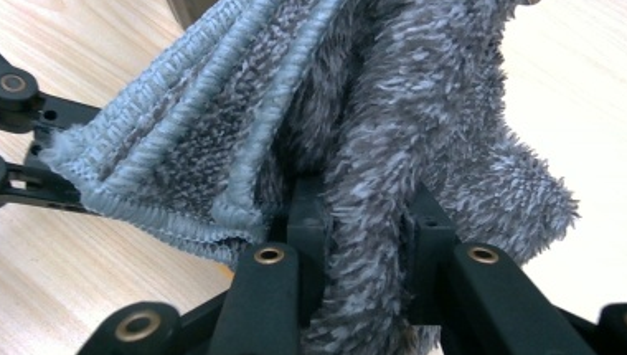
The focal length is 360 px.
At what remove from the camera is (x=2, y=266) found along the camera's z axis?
191 millimetres

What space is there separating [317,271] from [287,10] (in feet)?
0.179

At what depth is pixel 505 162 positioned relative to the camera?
103 mm

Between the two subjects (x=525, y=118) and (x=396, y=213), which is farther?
(x=525, y=118)

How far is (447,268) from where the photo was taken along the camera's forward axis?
7.0 centimetres

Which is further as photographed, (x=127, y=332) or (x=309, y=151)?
(x=309, y=151)

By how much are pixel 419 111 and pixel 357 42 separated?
0.023 m

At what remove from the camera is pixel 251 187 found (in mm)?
77

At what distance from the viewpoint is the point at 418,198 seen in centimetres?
8.3

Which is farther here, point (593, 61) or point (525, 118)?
point (593, 61)

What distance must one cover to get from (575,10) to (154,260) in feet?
1.301

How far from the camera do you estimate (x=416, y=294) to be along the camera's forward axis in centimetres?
7.5

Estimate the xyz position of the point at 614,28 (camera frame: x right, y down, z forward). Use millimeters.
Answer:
(271, -134, 311)

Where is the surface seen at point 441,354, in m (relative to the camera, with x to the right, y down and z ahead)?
(0.070, 0.096, 0.192)

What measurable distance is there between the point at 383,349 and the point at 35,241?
0.672ft

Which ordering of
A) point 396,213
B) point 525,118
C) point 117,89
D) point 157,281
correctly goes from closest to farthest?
point 396,213, point 157,281, point 117,89, point 525,118

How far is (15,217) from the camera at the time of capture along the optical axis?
0.657 ft

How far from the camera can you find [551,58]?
0.288 m

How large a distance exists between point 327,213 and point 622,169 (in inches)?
11.10

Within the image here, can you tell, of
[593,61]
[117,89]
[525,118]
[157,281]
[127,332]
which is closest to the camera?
[127,332]

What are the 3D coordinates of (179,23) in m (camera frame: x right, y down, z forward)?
(-0.098, -0.112, 0.262)

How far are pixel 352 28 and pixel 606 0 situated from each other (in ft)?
1.256

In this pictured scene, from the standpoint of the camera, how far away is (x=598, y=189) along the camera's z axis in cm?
24.3
